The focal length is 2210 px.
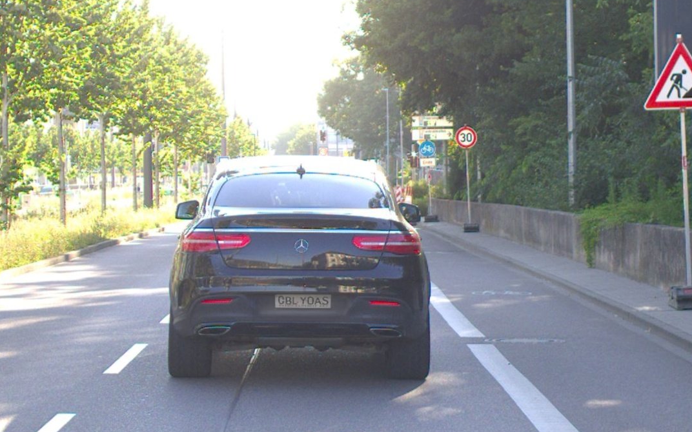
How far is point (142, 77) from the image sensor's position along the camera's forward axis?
6202 centimetres

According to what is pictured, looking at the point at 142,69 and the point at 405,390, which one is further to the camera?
the point at 142,69

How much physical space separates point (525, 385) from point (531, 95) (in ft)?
133

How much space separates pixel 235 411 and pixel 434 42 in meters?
51.1

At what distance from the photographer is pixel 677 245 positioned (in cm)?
2849

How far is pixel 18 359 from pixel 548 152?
38724 millimetres

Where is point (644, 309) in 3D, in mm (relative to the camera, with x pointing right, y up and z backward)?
(3389, -1053, -25134)

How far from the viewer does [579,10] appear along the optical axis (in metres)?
49.0

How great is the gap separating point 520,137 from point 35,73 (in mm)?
22135

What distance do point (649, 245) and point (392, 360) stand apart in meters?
14.9

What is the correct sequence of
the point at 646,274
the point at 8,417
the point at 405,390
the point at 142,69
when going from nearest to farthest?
1. the point at 8,417
2. the point at 405,390
3. the point at 646,274
4. the point at 142,69

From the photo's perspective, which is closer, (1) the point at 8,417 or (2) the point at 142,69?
(1) the point at 8,417

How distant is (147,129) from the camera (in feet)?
240

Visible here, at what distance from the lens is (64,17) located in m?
42.9

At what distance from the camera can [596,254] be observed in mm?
37521

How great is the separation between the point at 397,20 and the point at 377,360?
59115mm

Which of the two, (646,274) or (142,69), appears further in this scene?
(142,69)

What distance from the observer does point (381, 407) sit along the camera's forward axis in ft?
50.7

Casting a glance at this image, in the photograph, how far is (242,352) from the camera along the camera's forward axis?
16587 millimetres

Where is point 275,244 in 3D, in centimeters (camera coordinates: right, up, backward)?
(-50, -20, -1574)

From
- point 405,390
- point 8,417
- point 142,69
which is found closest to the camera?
point 8,417

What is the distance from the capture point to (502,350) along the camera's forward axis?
20525 mm

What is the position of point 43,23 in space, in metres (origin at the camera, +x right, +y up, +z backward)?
(-5.84, 3.70, -42.72)
